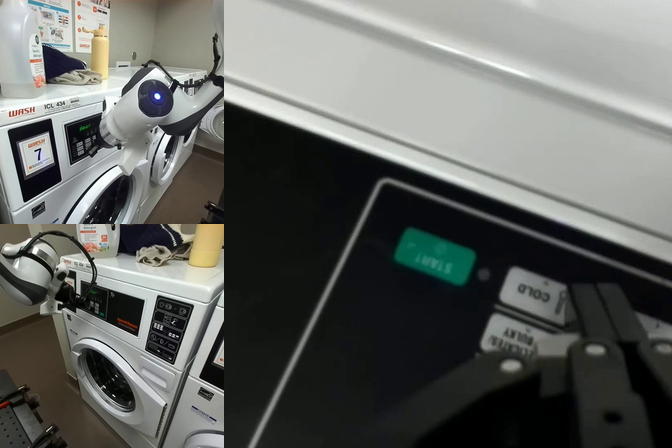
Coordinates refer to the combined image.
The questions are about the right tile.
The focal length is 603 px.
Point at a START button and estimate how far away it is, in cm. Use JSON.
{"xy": [435, 257], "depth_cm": 18.6}
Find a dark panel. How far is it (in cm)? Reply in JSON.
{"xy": [388, 313], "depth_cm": 17.9}
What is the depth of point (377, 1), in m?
0.227
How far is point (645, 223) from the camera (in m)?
0.192
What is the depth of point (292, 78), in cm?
20.9
